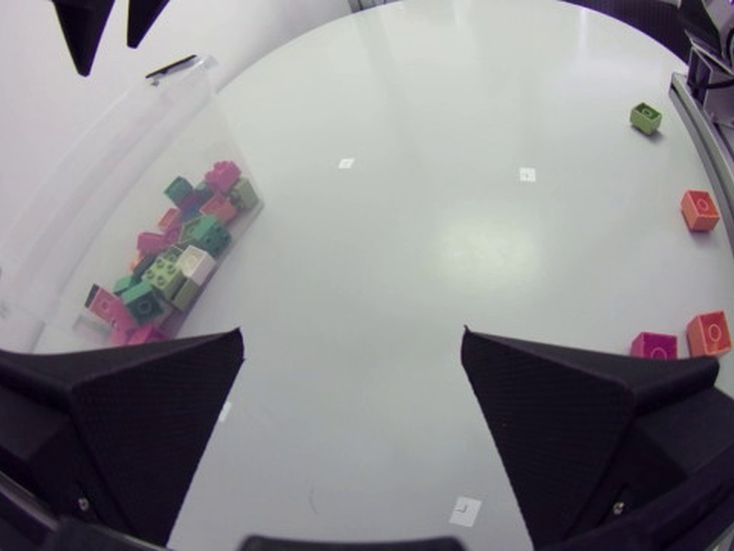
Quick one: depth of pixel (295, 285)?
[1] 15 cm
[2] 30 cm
[2] 30 cm
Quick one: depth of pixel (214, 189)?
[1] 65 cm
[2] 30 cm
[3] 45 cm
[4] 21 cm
[2] 30 cm
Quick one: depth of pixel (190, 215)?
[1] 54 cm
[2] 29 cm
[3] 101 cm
[2] 29 cm
